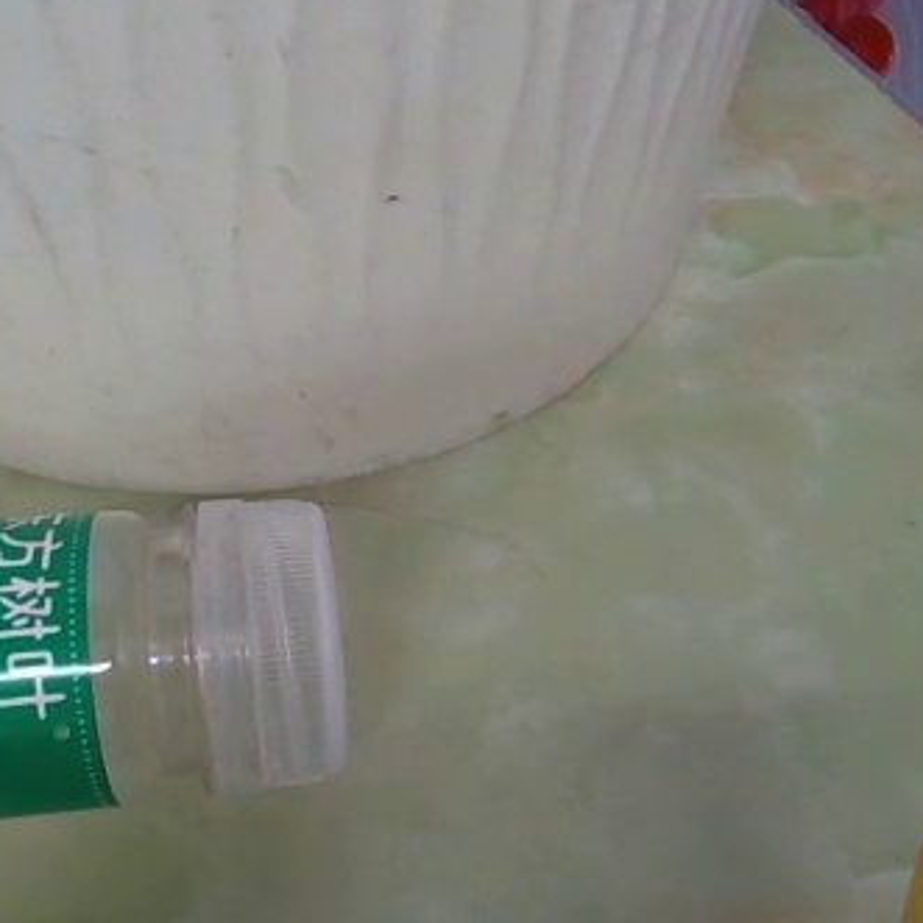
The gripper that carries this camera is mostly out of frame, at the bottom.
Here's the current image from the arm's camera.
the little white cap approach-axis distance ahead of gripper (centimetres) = 5.7
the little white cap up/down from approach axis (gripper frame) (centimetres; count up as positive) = 0.2
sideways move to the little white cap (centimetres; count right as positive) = -1.2
